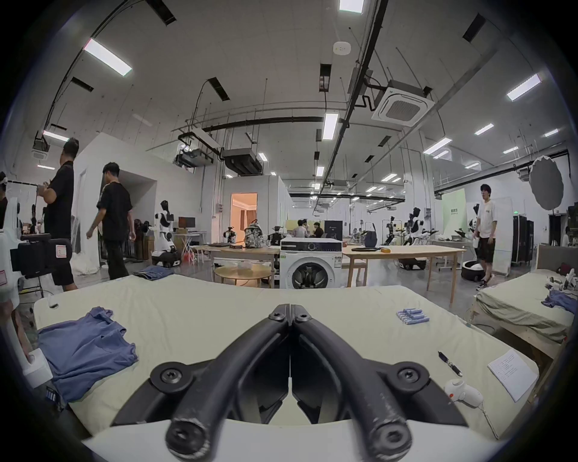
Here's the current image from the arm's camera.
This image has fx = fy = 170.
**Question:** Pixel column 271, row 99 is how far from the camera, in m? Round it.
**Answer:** Maybe 4.59 meters.

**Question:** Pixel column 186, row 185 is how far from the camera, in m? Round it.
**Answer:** Maybe 5.45 meters.

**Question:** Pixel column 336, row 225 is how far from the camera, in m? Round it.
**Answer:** Maybe 8.15 meters.

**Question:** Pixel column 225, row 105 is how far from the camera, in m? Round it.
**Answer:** Maybe 4.74 meters.

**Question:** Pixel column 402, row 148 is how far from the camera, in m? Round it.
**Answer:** Maybe 5.60 meters.

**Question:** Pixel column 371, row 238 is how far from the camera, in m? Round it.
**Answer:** Maybe 2.03 meters.

